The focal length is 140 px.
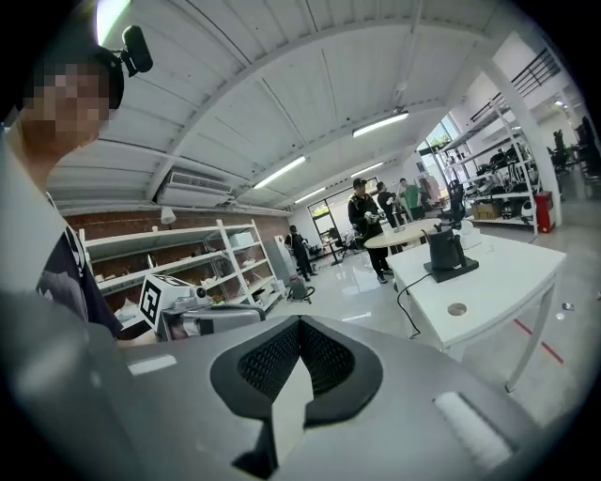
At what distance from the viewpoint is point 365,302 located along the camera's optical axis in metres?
1.774

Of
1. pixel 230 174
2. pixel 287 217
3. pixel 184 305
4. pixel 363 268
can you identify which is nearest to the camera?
pixel 184 305

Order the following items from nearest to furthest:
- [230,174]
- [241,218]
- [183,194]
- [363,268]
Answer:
[183,194] < [230,174] < [363,268] < [241,218]

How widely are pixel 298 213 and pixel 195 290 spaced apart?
17.662 ft

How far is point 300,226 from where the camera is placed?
5.469 metres

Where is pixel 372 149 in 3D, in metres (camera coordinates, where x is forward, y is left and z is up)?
(3.421, -2.057, 2.746)

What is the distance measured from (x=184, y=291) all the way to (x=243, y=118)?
2152 millimetres

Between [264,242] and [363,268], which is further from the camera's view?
[264,242]

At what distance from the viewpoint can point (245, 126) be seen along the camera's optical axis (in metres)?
1.530

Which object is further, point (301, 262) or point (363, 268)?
point (301, 262)

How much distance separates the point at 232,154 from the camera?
1951mm

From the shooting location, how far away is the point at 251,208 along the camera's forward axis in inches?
142.79

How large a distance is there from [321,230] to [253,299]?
3665mm

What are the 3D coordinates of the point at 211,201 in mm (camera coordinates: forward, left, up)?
(2509, 1793, 862)

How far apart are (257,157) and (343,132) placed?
168.8 centimetres

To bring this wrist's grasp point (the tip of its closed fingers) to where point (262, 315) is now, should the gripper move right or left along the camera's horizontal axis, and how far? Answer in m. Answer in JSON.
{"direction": "left", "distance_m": 0.043}

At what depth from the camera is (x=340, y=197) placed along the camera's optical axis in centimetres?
497.9

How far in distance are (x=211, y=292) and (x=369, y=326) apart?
2459 mm

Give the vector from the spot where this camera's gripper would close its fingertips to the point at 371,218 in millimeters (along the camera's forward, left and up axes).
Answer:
(1716, -970, 412)

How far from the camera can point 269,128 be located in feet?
5.684

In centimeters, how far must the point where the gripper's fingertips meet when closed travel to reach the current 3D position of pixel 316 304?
244.1

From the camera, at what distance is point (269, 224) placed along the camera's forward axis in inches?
194.06

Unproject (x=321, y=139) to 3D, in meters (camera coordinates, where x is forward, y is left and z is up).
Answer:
(2.383, -0.395, 2.044)

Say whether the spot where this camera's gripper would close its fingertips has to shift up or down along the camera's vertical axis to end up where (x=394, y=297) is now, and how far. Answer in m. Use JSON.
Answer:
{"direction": "down", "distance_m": 0.621}

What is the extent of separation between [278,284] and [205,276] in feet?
5.164

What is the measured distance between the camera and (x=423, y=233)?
3.590 ft

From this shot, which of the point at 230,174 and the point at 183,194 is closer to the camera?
the point at 183,194
